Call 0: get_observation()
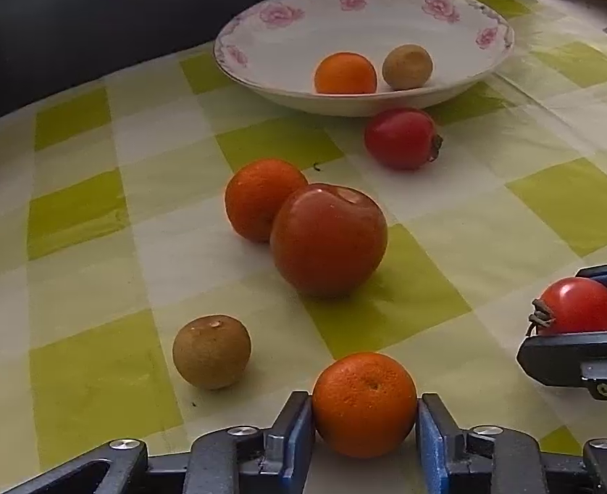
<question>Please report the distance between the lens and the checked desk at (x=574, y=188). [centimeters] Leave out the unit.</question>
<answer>23.9</answer>
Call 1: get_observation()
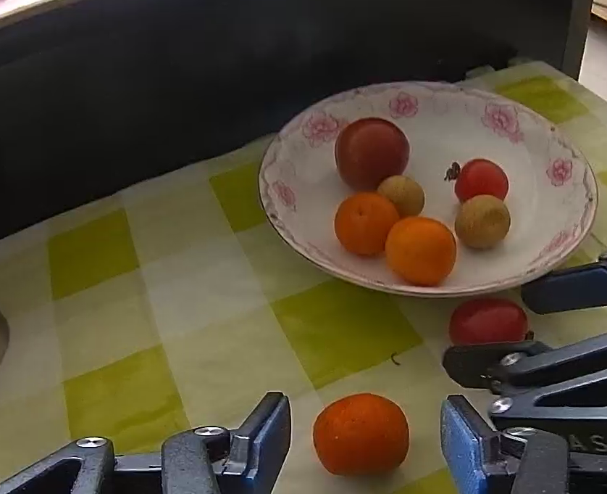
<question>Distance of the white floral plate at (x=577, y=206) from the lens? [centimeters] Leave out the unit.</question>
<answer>25.8</answer>
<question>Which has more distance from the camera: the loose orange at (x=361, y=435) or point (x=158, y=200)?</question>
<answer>point (x=158, y=200)</answer>
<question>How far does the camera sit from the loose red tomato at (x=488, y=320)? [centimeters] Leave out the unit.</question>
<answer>21.9</answer>
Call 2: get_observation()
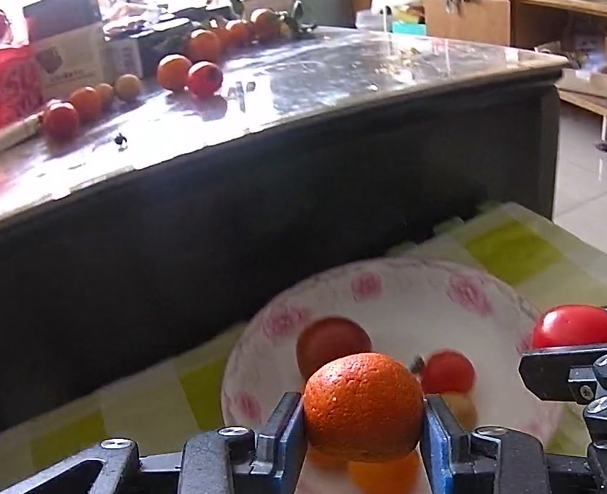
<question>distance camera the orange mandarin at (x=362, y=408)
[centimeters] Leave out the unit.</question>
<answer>13.1</answer>
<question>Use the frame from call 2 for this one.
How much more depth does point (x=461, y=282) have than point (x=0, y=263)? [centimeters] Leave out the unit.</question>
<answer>5.7</answer>
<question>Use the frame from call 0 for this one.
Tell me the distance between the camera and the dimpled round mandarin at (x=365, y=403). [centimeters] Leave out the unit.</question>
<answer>13.6</answer>
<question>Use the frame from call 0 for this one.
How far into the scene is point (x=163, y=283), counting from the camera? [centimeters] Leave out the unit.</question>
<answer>22.1</answer>
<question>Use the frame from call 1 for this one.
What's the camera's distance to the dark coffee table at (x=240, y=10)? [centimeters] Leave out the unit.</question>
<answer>30.3</answer>
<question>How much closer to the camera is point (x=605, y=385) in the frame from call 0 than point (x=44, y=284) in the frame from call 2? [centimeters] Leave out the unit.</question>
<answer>16.3</answer>
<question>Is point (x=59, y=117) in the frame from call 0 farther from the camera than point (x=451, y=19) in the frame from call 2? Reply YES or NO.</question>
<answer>NO</answer>
